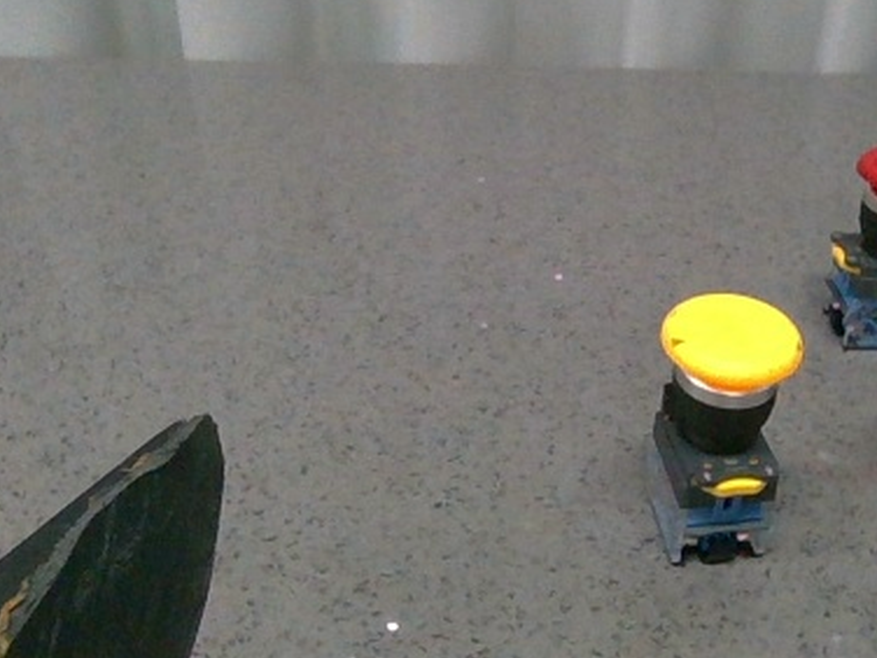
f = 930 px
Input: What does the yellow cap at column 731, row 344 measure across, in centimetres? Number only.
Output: 4
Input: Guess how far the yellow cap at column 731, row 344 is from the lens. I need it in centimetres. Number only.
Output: 25
